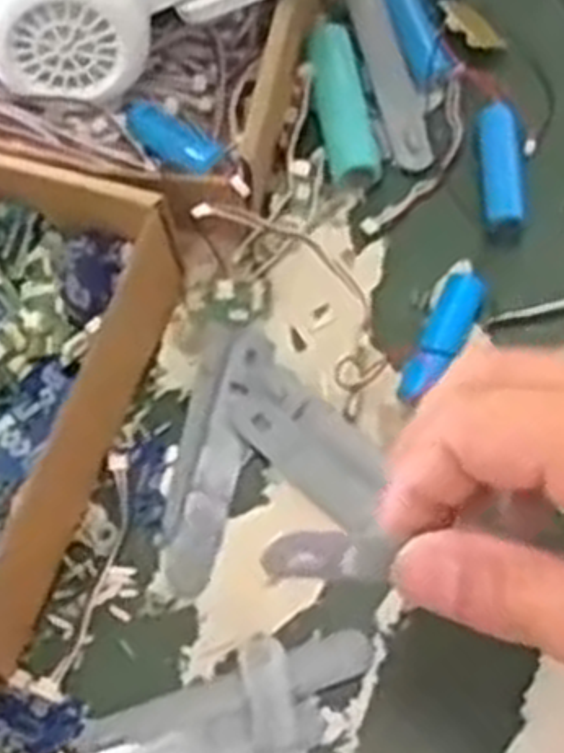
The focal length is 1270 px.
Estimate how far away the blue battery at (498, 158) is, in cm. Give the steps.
Endpoints: (497, 99), (507, 229)
Actual span ~ 4.8 cm
Span in the image = sqrt((507 - 497)**2 + (229 - 99)**2) = 130 px
Depth = focal length * actual span / span in the image = 1270 * 4.8 / 130 = 46.9 cm
